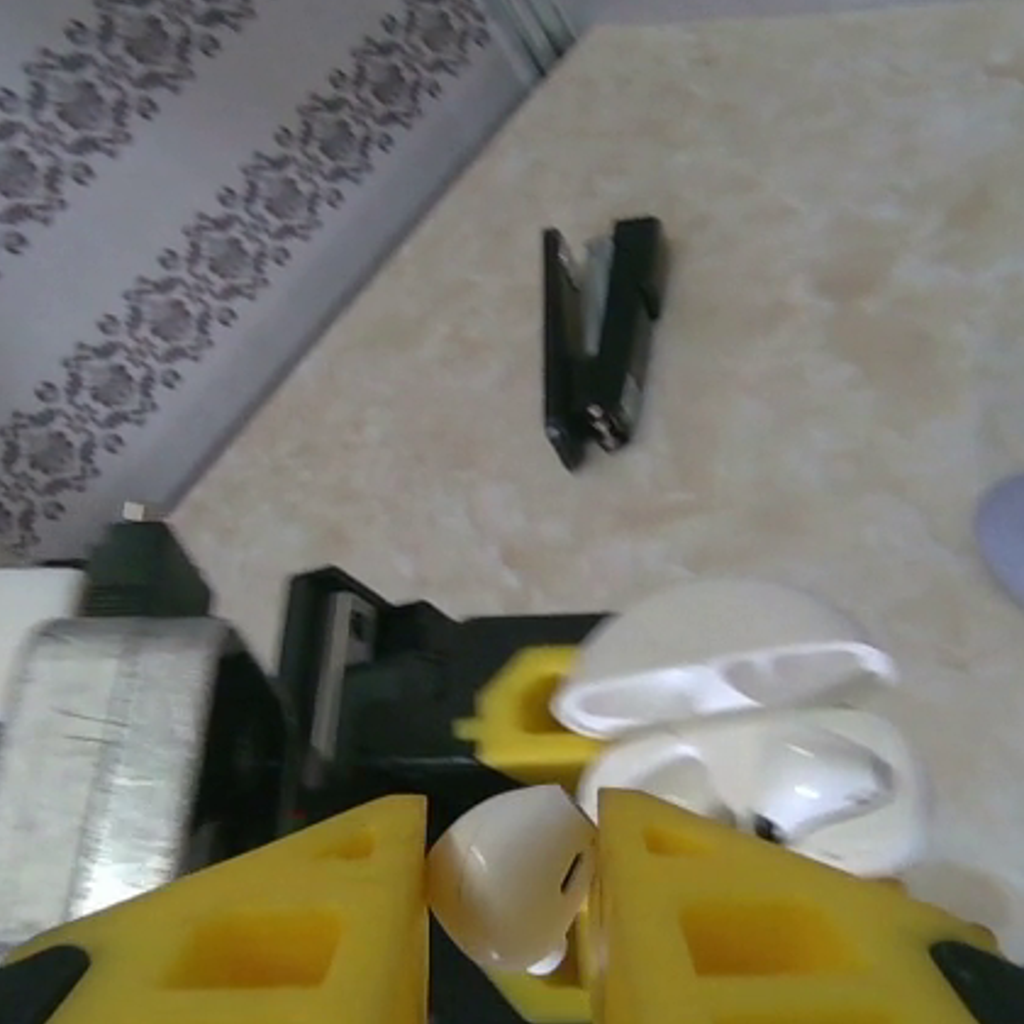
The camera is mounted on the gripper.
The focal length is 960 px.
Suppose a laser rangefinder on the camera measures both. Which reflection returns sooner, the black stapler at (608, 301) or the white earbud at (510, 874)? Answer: the white earbud
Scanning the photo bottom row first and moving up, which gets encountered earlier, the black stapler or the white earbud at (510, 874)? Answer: the white earbud
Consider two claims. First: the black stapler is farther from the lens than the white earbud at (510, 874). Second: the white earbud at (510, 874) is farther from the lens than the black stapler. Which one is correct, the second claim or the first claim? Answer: the first claim
